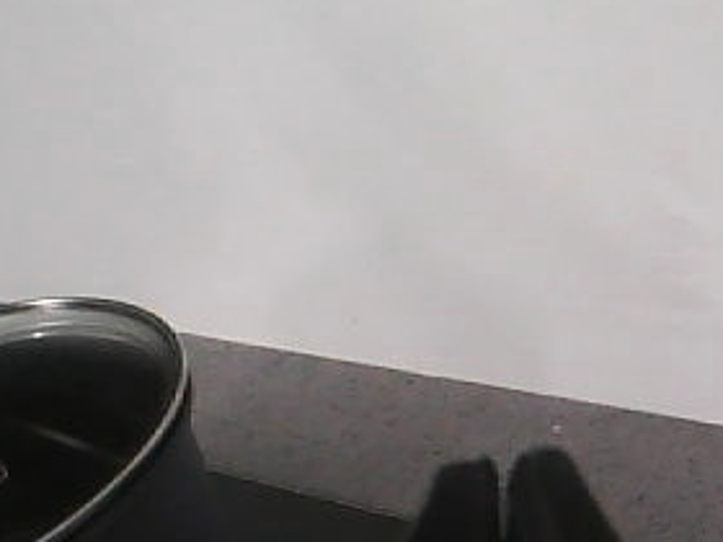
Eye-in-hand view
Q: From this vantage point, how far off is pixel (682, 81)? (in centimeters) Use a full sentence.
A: Pixel (682, 81) is at a depth of 48.5 centimeters.
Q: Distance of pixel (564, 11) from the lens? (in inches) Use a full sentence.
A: Pixel (564, 11) appears at a camera distance of 19.9 inches.
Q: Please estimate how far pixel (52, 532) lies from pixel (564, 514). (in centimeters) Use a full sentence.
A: The direct distance between pixel (52, 532) and pixel (564, 514) works out to 26.9 centimeters.
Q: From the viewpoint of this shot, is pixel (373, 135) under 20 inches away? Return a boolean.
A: false
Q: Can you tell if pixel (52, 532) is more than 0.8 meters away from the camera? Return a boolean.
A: false
